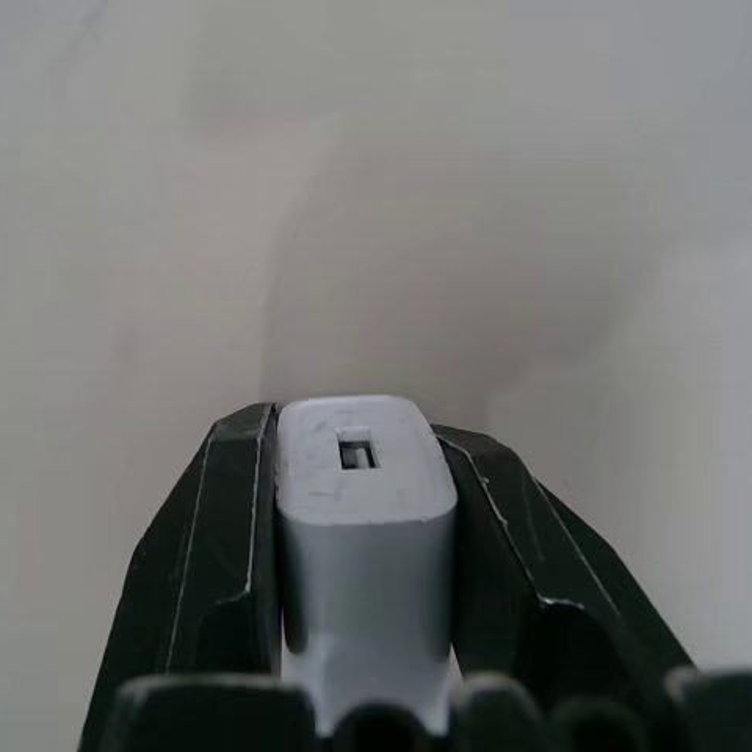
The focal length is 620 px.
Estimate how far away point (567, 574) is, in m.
0.06
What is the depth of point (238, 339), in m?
0.11
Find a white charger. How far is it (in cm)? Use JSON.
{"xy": [365, 486], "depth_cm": 7.7}
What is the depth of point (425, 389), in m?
0.11
